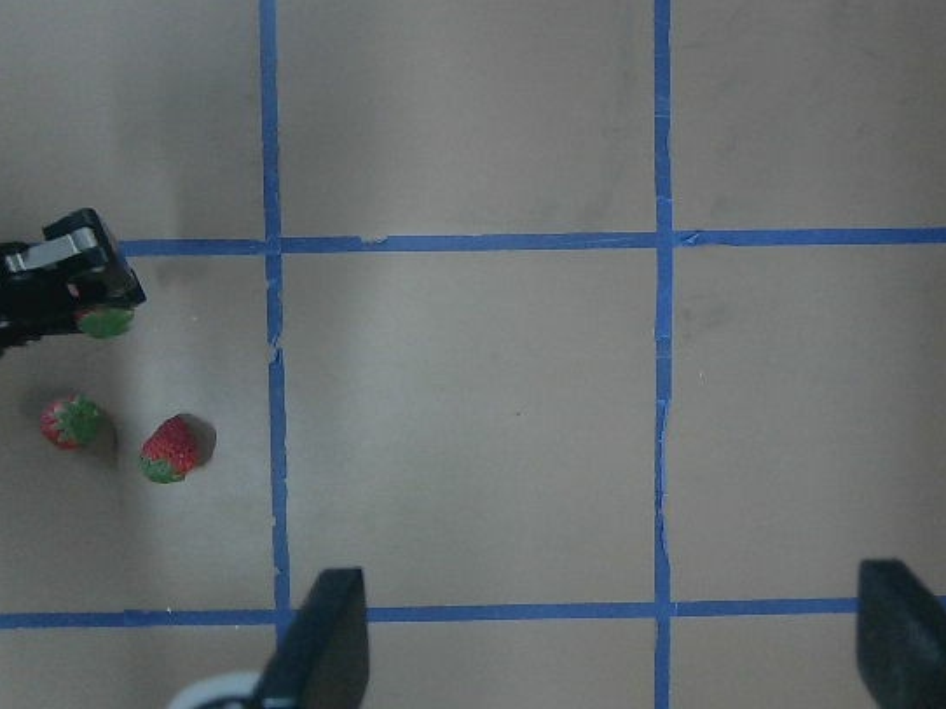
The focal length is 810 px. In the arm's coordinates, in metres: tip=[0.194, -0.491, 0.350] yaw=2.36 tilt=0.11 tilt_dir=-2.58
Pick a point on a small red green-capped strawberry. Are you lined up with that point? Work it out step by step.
Small red green-capped strawberry: at (168, 454)
Where the gripper would land: (557, 386)
Gap right in the image ≈ -0.234 m
Gap up in the image ≈ -0.034 m
Image right, in the arm's axes = (cos(yaw), sin(yaw)) = (cos(2.36), sin(2.36)) = (-0.710, 0.704)
Image up, in the arm's axes = (-sin(yaw), cos(yaw)) = (-0.704, -0.710)
Move = gap right × image right + gap up × image up = -0.234 × (-0.710, 0.704) + (-0.034) × (-0.704, -0.710) = (0.190, -0.141) m
Target = tip + move = (0.194, -0.491) + (0.190, -0.141) = (0.384, -0.632) m
Length of the move = √(0.190² + (-0.141)²) = 0.237 m
Lined up (within 0.02 m)? 0.237 ≥ 0.02, so no
